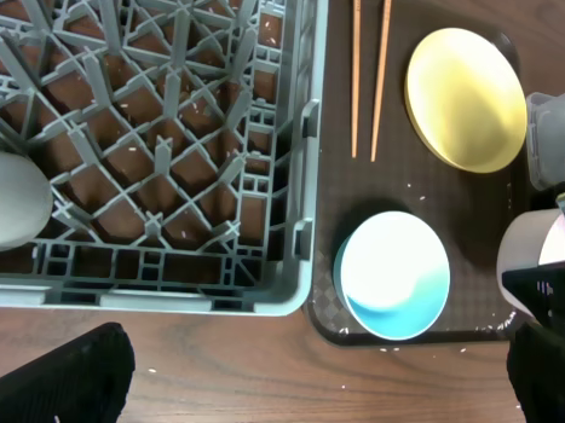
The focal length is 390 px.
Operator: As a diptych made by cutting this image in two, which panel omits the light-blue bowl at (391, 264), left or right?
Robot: left
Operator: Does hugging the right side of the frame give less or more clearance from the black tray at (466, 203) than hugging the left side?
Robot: less
